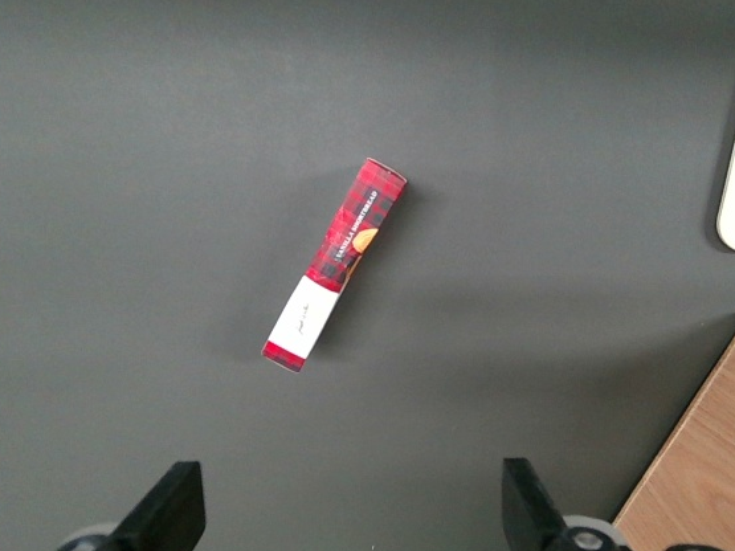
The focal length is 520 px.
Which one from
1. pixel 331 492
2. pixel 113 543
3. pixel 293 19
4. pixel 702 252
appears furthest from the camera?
pixel 331 492

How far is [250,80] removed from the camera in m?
0.523

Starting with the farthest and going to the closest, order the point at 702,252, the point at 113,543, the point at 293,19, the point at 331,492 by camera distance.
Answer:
the point at 331,492 → the point at 702,252 → the point at 293,19 → the point at 113,543

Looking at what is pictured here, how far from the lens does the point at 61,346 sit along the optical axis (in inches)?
23.06

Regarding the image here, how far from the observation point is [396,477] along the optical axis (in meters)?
0.613

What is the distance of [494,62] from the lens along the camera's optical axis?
1.691 ft

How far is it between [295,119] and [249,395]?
1.014 feet

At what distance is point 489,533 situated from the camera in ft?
2.087

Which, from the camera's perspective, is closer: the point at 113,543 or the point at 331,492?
the point at 113,543

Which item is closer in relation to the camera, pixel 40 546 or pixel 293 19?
pixel 293 19

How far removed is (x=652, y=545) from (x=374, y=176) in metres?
0.504

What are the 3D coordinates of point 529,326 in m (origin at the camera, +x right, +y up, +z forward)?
(0.182, -0.058, 0.570)

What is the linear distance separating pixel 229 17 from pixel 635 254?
48.5 cm

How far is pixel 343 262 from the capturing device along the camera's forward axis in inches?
18.95

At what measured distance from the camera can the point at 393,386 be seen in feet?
1.927

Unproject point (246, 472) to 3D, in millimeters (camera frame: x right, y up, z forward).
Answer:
(-145, -237, 613)

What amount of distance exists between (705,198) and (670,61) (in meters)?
0.146

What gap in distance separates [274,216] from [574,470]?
18.41 inches

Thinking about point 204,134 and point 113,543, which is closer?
point 113,543

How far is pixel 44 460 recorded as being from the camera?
616 millimetres

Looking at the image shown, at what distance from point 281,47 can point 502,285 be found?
1.097 ft

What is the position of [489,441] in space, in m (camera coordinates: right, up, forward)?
(0.146, -0.199, 0.601)

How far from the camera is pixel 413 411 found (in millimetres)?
593
